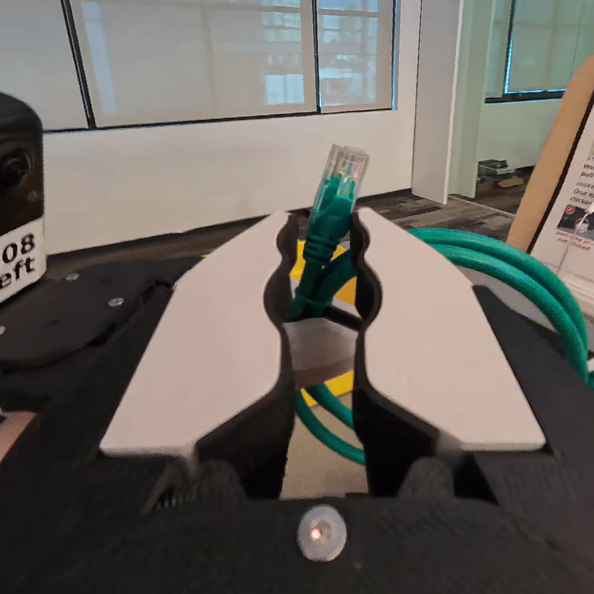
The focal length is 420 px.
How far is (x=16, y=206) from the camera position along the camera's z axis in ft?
0.549

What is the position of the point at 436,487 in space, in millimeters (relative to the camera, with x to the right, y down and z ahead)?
(19, 25, 61)

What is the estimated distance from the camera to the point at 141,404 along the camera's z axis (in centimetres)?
7.5

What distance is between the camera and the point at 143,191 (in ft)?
8.931

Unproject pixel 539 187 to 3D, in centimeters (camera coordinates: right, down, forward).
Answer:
(23.3, -10.7, 37.6)

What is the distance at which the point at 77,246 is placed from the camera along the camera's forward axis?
2.701 metres

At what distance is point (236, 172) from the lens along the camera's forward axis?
2.931 meters

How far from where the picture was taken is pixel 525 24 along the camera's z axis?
3583 mm

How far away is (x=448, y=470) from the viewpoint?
0.063 metres

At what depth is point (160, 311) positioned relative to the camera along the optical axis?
0.092 metres

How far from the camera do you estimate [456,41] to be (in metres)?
2.792
